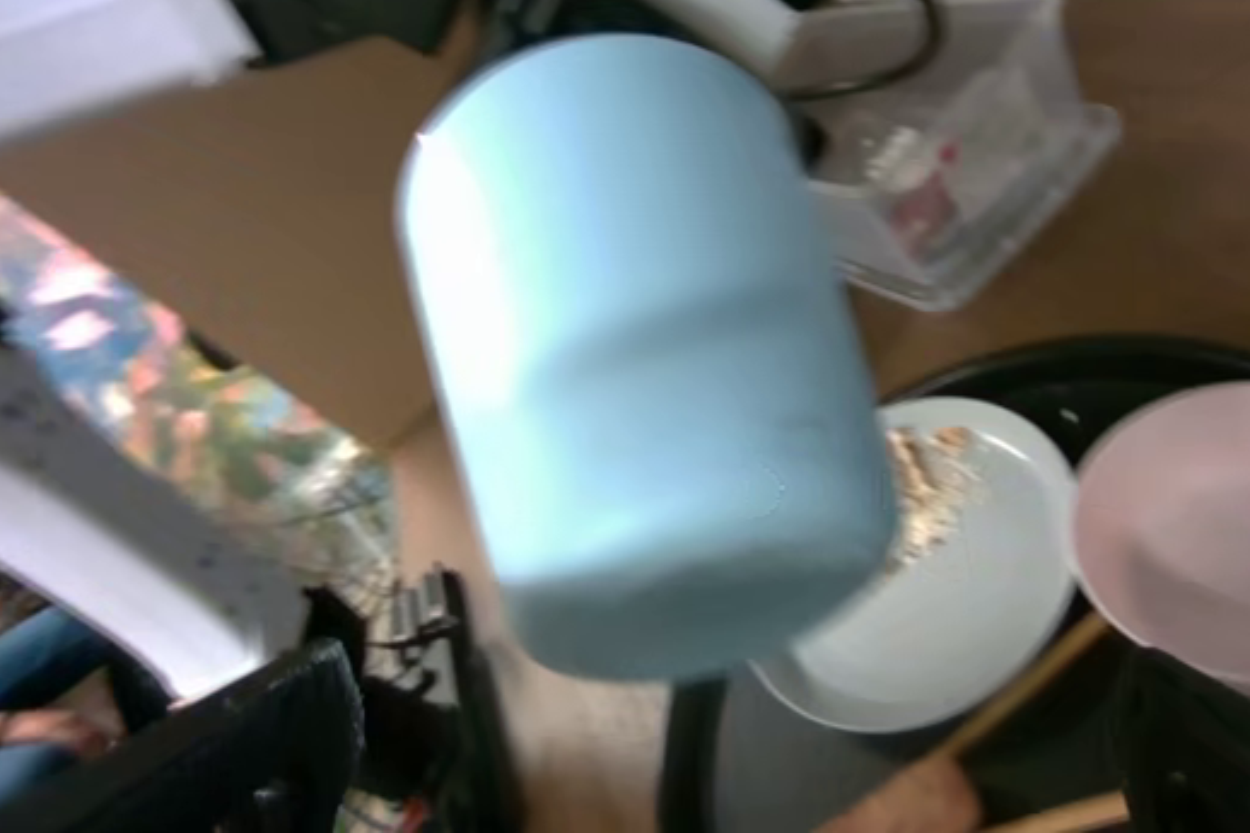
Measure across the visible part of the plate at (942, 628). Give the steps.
Physical size ≈ 17.5 cm
Opposite edges: (861, 731), (1020, 419)
Apparent size = √((1020 − 861)² + (731 − 419)²) = 350 px
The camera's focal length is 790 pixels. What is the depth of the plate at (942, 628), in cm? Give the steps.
Depth = focal length × physical size / apparent size = 790 × 17.5 / 350 = 39.5 cm
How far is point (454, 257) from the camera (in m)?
0.124
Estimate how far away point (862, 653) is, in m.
0.393
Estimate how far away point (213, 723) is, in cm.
7.0
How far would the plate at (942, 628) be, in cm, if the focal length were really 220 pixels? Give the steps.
Depth = focal length × physical size / apparent size = 220 × 17.5 / 350 = 11.0 cm
